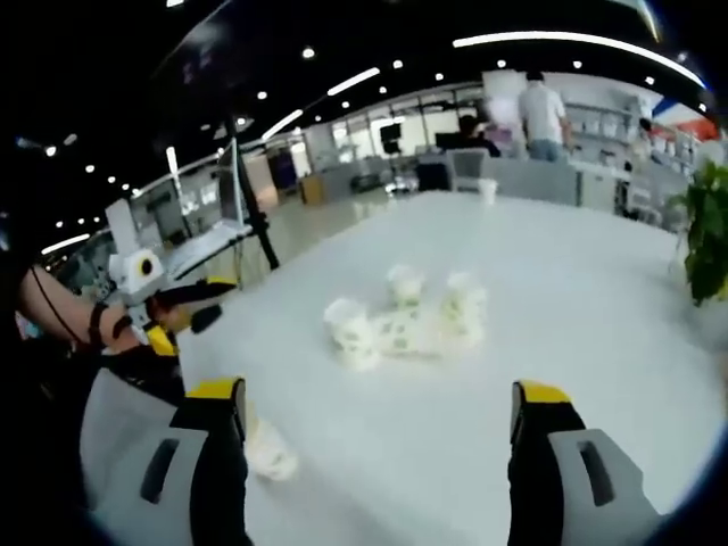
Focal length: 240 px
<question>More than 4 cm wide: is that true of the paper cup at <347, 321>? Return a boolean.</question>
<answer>True</answer>
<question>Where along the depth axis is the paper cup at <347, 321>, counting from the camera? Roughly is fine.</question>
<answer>28 cm</answer>
